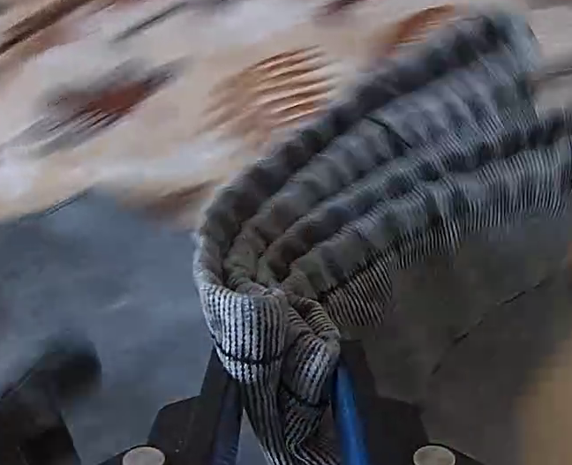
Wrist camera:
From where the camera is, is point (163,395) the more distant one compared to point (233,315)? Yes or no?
Yes

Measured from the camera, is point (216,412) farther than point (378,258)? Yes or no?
No

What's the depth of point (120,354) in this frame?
27.3 cm

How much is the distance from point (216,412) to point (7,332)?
23.9 cm

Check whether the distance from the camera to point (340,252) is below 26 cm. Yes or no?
Yes

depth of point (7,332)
27.9 cm

